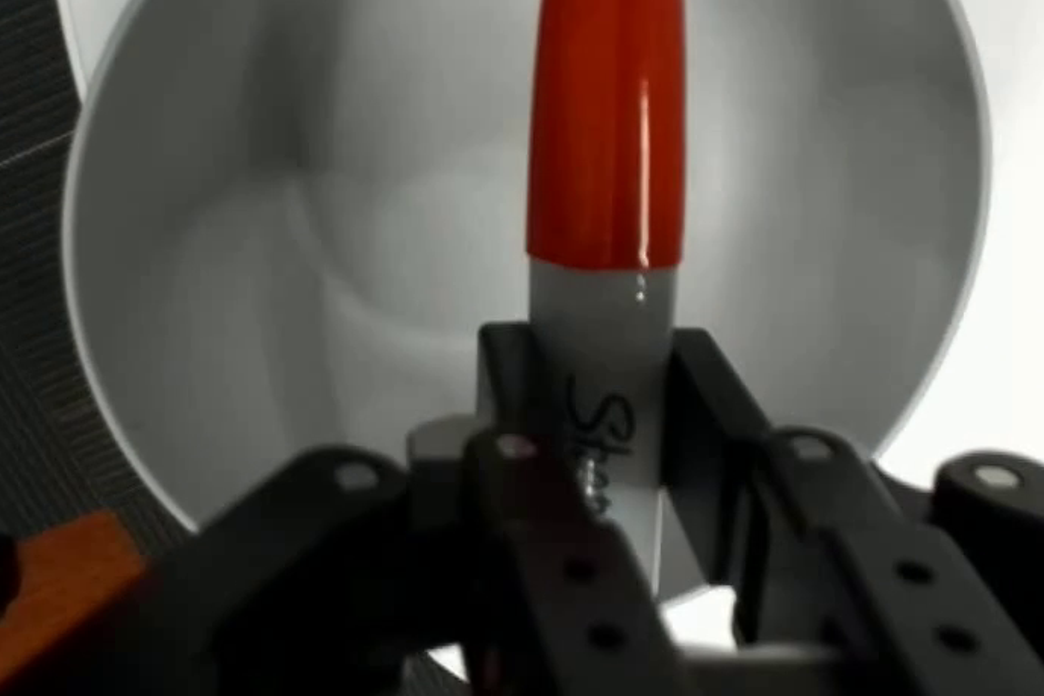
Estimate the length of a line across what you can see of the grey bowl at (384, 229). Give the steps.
Physical size ≈ 16.3 cm
Edge pixels: (70, 169), (980, 77)
Size in the image = √((980 − 70)² + (169 − 77)²) = 915 px
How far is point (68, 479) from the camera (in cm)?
114.4
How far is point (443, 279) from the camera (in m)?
0.28
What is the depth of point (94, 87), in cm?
18.0
